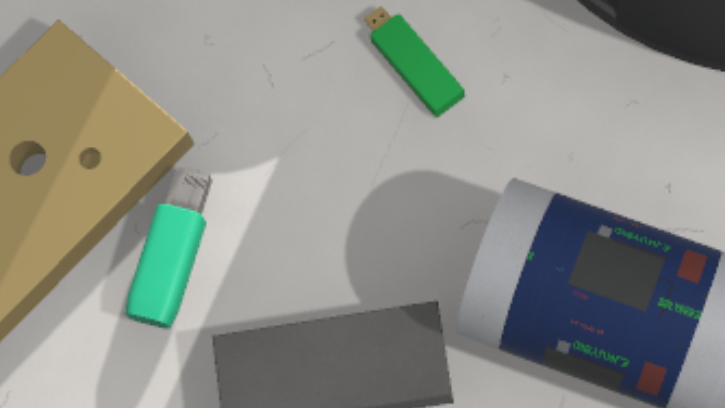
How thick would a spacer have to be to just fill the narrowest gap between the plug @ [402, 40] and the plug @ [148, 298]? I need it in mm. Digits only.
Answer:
75
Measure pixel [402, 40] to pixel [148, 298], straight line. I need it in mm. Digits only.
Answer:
127
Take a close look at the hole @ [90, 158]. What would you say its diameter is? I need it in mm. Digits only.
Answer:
8
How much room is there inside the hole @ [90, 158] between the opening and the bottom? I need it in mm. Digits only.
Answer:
5
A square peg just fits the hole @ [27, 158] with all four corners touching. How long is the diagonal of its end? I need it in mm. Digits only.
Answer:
13
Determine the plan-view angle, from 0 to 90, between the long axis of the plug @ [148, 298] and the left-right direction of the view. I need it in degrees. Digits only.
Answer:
74
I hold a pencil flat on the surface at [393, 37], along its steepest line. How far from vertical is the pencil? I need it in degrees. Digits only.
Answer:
88
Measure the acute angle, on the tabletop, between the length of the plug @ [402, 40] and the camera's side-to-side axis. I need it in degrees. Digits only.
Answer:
52
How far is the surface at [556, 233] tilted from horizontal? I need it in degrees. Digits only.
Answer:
17
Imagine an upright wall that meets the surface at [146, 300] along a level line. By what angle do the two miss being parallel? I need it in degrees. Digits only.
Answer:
86
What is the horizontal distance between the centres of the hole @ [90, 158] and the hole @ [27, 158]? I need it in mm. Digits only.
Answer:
21
